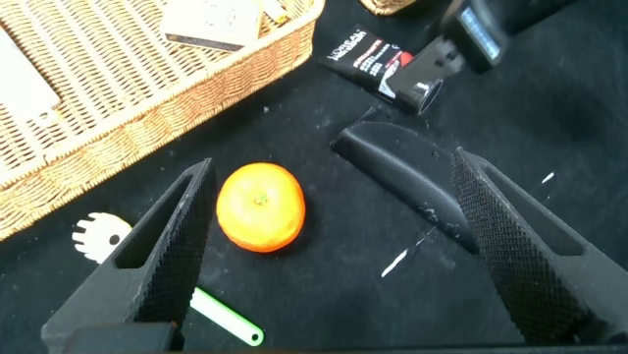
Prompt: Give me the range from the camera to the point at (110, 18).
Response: About 33.2 cm

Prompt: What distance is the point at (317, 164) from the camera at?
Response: About 32.1 cm

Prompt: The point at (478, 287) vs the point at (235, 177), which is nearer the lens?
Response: The point at (235, 177)

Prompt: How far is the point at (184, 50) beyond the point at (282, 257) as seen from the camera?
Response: About 4.6 cm

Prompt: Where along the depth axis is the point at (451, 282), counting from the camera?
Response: About 29.8 cm

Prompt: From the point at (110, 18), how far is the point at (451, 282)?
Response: About 43.9 cm

